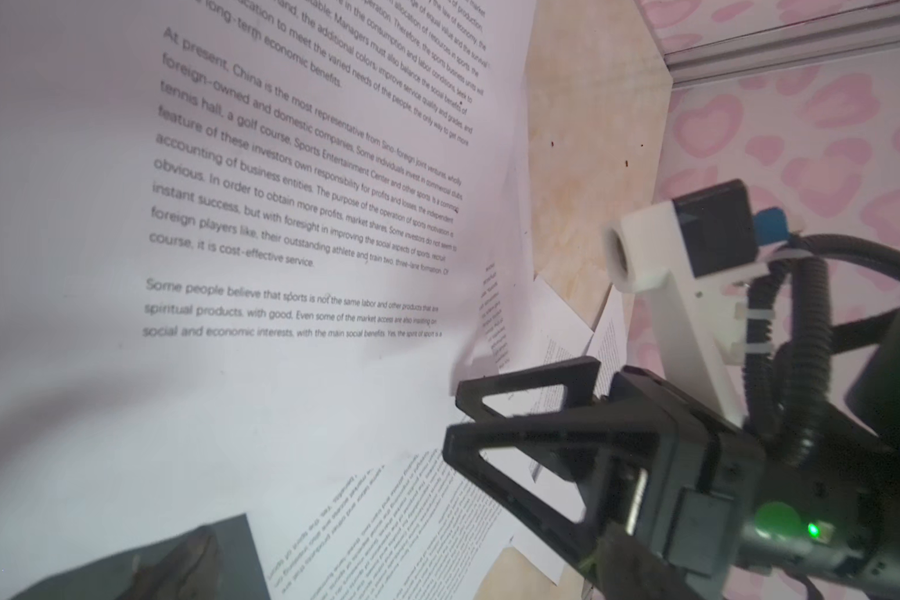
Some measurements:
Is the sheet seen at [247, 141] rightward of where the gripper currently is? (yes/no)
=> No
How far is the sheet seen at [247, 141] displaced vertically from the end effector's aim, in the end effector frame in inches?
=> 3.2 up
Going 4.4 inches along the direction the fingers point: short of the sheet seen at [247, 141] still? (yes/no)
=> No
